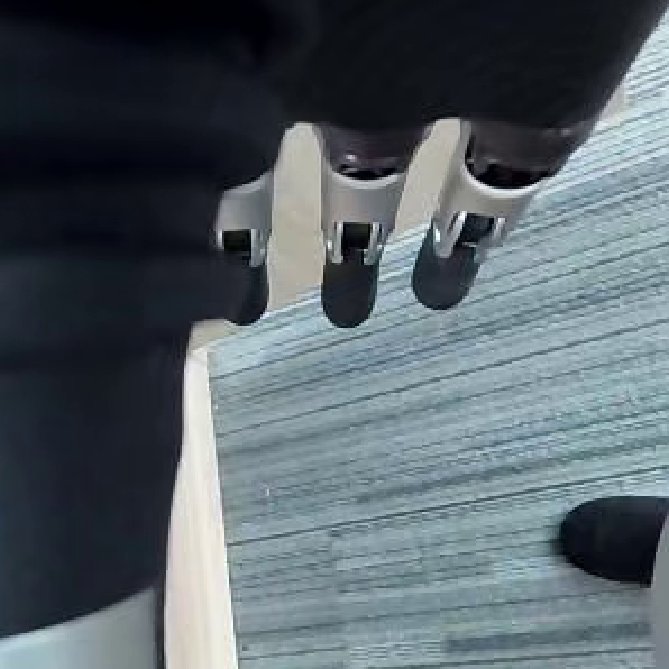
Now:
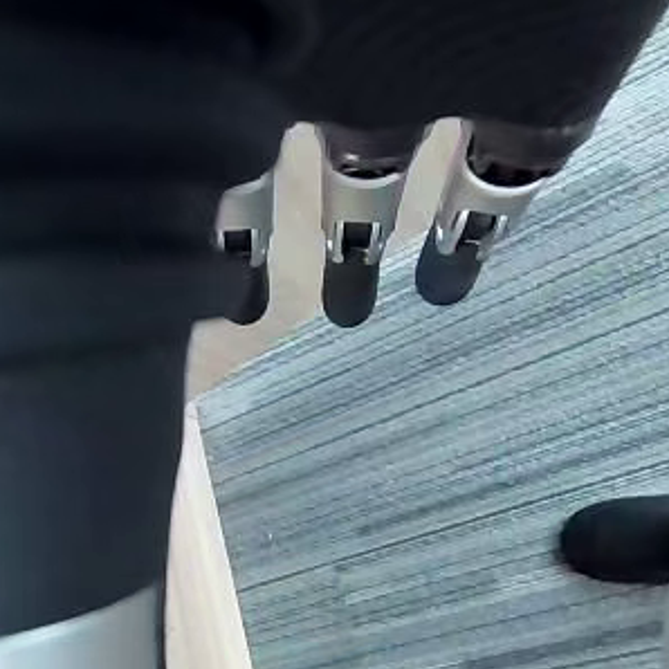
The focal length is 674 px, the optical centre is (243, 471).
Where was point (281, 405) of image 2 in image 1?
[294, 363]
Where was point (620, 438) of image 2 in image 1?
[635, 436]
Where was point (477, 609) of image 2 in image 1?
[466, 590]
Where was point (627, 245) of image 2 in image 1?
out of view
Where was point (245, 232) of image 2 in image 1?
on the gripper
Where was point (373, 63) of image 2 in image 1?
on the gripper
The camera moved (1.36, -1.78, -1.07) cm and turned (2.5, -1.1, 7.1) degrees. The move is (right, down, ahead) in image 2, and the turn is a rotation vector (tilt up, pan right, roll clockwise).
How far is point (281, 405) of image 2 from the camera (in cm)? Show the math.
Match in image 1: (294, 363)
Lens distortion: small
Corrected for the turn = (294, 363) rotated by (-2.5, 1.1, -7.1) degrees = (295, 387)
Disparity in y = 387 - 405 = -18 px
Pixels from centre = 387 - 471 = -84 px
Depth = (focal length · move down - pixels from centre · move ahead) / disparity = (674 · (-1.78) - (-84) · (-1.07)) / (-18) = (-1199.72 - 89.88) / (-18) = -1289.6 / (-18) = 71.6 cm
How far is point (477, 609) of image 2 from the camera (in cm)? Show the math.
Match in image 1: (466, 590)
Lens distortion: small
Corrected for the turn = (466, 590) rotated by (-2.5, 1.1, -7.1) degrees = (497, 592)
Disparity in x = 497 - 477 = 20 px
Pixels from centre = 497 - 243 = 254 px
Depth = (focal length · move right - pixels from centre · move ahead) / disparity = (674 · 1.36 - 254 · (-1.07)) / 20 = (916.64 - (-271.78)) / 20 = 1188.42 / 20 = 59.4 cm
